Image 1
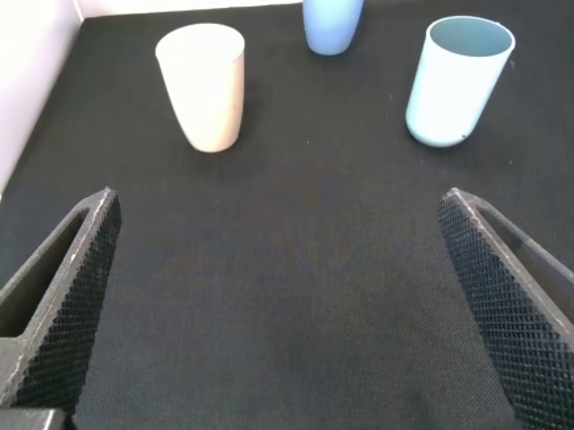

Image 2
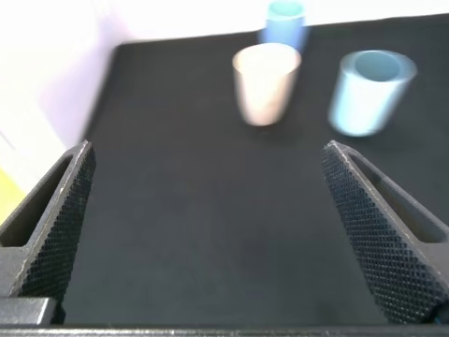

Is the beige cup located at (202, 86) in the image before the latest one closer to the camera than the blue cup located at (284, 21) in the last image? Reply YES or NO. YES
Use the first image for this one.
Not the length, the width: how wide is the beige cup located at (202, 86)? 0.071 metres
